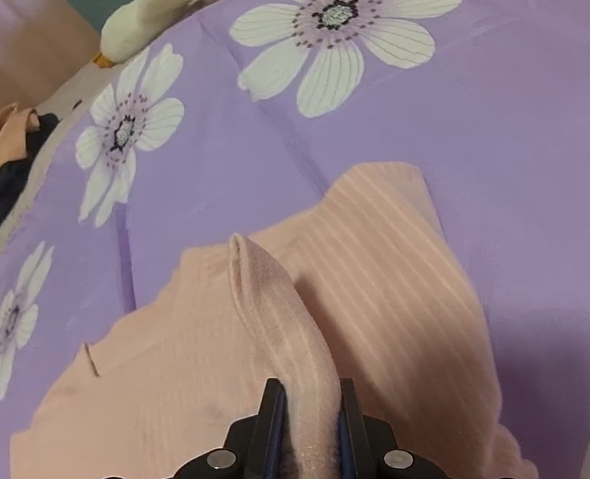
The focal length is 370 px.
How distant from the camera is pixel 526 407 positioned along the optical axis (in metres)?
0.099

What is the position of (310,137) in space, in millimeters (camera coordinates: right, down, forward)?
(10, -70, 245)

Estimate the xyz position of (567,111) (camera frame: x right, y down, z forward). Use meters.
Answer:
(0.146, -0.078, 0.153)

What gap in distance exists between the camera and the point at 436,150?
0.184 m

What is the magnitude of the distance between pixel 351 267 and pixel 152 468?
0.469ft

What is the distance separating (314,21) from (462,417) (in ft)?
1.166

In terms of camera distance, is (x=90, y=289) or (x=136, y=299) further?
(x=90, y=289)

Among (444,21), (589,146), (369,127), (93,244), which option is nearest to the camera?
(589,146)

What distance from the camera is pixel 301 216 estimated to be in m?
0.199

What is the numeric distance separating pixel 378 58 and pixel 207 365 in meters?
0.248

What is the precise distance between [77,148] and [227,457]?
1.764 feet

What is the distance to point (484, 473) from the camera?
0.261 feet

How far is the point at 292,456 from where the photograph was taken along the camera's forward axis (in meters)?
0.084

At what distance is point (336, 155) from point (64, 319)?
302 millimetres

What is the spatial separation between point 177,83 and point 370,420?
0.407 metres

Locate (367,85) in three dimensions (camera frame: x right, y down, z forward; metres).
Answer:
(0.050, -0.113, 0.247)

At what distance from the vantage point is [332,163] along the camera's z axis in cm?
22.0

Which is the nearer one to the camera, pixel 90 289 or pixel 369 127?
pixel 369 127

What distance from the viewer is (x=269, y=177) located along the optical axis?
24.2cm

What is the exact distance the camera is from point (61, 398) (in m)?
0.232

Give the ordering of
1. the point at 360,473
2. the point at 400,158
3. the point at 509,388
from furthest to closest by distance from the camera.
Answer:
the point at 400,158 > the point at 509,388 > the point at 360,473

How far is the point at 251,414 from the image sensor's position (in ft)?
0.460

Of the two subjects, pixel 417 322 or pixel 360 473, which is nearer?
pixel 360 473
